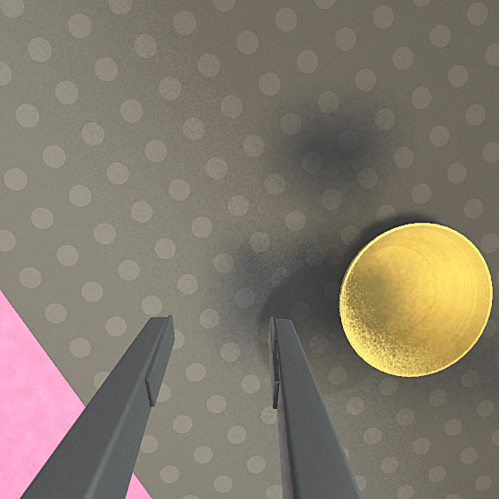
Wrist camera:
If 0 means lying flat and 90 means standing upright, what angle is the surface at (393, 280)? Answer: 0 degrees
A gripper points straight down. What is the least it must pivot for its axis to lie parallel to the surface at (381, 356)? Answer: 26 degrees
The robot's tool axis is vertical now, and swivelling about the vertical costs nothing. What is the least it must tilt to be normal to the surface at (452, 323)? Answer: 61 degrees
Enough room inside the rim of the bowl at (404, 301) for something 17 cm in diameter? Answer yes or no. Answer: No
